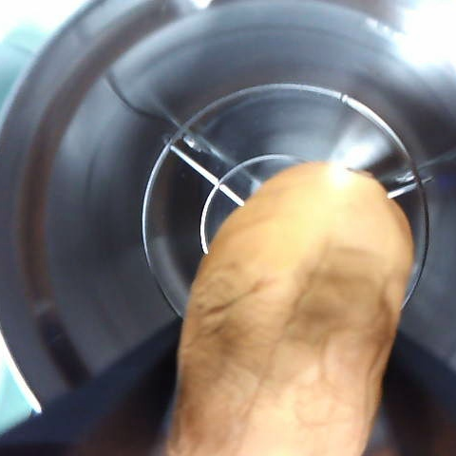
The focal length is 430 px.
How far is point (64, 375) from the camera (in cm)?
12.9
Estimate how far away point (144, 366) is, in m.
0.092
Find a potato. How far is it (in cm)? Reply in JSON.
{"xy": [292, 323], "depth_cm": 8.0}
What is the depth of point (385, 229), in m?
0.088
